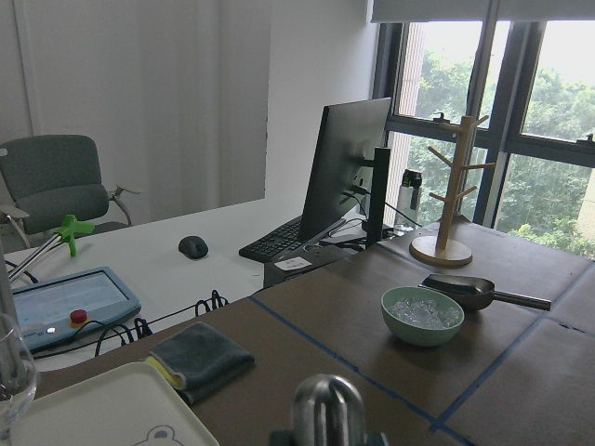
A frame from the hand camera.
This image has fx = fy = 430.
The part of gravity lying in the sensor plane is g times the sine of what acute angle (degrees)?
roughly 69°
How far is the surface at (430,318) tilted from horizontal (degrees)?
roughly 8°
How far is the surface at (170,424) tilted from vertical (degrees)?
roughly 89°
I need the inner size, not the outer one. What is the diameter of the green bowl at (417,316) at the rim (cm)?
roughly 12.7 centimetres
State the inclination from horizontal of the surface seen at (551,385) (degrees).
roughly 0°
